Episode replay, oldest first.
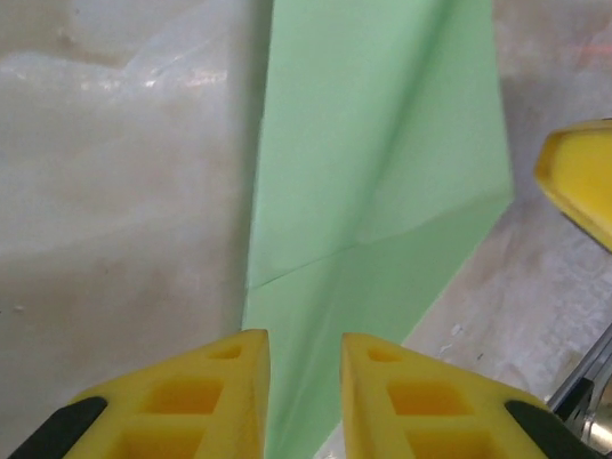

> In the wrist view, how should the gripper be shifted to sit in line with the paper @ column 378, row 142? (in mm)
right 23 millimeters / up 24 millimeters
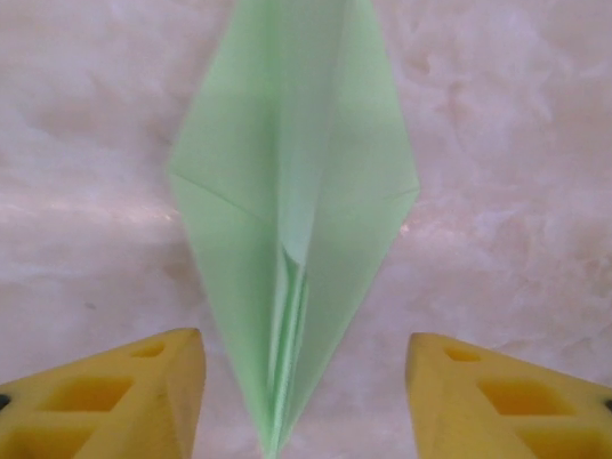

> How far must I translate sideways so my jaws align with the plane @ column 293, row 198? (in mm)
left 5 millimeters
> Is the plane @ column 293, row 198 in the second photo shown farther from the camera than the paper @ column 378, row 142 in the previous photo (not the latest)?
yes
